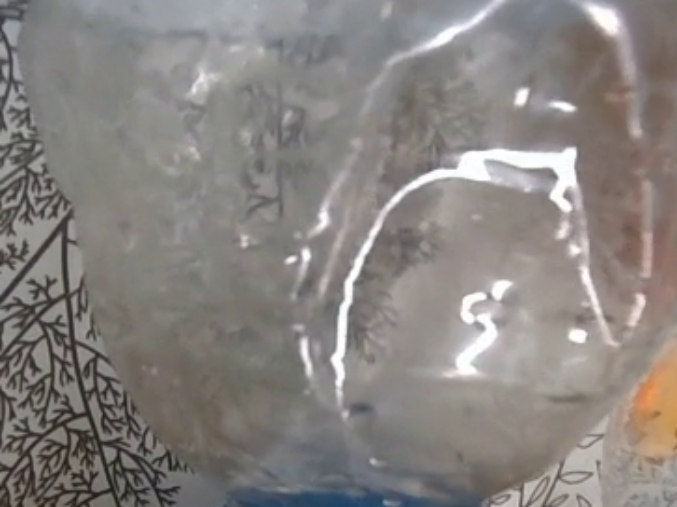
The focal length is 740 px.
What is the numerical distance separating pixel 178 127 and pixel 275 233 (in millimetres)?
11

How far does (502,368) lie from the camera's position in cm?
6.1

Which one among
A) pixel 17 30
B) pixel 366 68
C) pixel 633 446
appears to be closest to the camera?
pixel 366 68

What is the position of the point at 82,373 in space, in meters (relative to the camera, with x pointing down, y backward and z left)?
(0.015, -0.090, 0.032)

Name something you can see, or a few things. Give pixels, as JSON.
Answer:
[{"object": "clear blue-labelled plastic bottle", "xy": [379, 226]}]

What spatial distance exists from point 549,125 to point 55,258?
0.059 meters

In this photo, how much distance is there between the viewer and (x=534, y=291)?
61mm

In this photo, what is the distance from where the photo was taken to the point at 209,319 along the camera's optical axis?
6.0 cm

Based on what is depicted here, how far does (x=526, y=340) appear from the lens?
61 millimetres

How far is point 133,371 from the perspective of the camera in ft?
0.222

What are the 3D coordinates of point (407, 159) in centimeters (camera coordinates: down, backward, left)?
(-0.7, -5.7, -0.5)

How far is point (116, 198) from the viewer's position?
0.061m

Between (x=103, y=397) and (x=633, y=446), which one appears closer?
(x=103, y=397)

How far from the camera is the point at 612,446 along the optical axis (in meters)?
0.115

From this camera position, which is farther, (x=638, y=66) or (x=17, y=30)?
(x=17, y=30)

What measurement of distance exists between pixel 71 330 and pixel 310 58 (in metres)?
0.052

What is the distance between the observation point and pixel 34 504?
8.9cm
